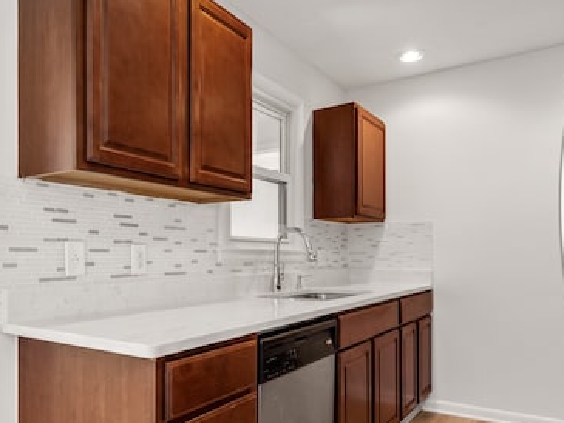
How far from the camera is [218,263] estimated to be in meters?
2.56

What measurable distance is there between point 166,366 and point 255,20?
2252 mm

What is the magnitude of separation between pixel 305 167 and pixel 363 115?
52cm

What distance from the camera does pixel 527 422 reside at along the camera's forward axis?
11.0ft

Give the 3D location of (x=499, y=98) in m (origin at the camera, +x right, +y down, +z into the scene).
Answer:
(1.44, -0.74, 3.62)

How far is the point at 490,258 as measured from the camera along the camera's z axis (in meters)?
3.56

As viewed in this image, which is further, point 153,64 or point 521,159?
point 521,159

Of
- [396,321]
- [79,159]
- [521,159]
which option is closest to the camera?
[79,159]

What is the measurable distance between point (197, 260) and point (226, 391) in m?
1.03

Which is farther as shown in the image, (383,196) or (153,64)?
(383,196)

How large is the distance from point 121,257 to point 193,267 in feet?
1.56

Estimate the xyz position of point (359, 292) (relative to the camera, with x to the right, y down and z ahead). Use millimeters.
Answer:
(455, 493, 3064)

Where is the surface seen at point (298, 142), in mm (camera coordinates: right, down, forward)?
(101, -442, 3419)

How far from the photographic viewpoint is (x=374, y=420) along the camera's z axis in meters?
2.54

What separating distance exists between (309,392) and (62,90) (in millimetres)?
1373

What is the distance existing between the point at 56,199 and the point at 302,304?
1.10 metres

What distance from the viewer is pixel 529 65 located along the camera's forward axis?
3560 mm

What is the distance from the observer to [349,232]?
160 inches

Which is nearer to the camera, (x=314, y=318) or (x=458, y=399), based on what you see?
(x=314, y=318)

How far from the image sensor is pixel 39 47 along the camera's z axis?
1.58m

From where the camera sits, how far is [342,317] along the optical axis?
7.30 feet

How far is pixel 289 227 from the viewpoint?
308 cm

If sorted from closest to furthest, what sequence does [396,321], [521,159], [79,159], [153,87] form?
[79,159], [153,87], [396,321], [521,159]
